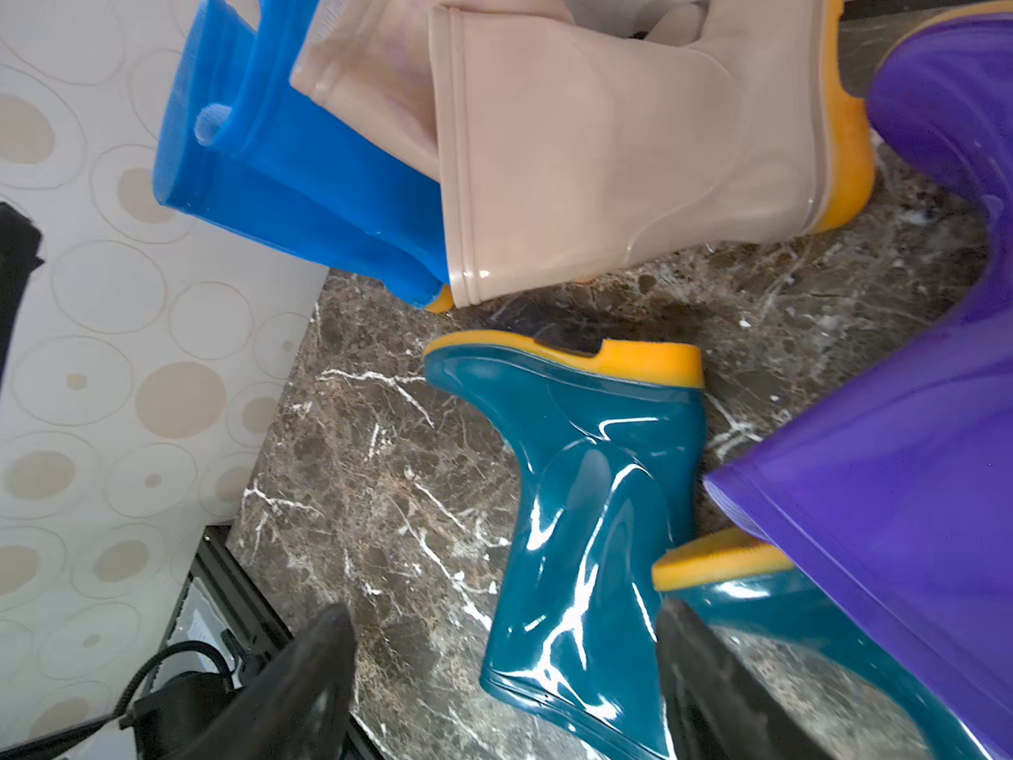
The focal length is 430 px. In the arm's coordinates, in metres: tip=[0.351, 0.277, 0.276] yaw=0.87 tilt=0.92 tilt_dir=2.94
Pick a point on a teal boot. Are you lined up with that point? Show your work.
Teal boot: at (601, 421)
Spot straight below the gripper: (674, 567)
Offset right in the image ≈ -0.047 m
Offset up in the image ≈ 0.088 m
Image right, in the arm's axes = (cos(yaw), sin(yaw)) = (cos(0.87), sin(0.87)) = (0.645, 0.764)
Image up, in the arm's axes = (-sin(yaw), cos(yaw)) = (-0.764, 0.645)
Move = offset right * image right + offset up * image up = -0.047 * (0.645, 0.764) + 0.088 * (-0.764, 0.645) = (-0.098, 0.021) m
Target = tip + move = (0.351, 0.277) + (-0.098, 0.021) = (0.253, 0.298) m
Distance to move = sqrt((-0.098)^2 + 0.021^2) = 0.100 m
Lined up (within 0.02 m)? 0.100 >= 0.02, so no
